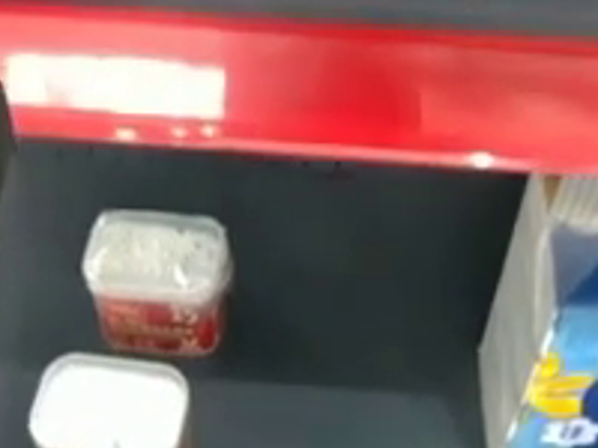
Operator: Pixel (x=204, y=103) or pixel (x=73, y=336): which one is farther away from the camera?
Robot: Pixel (x=73, y=336)
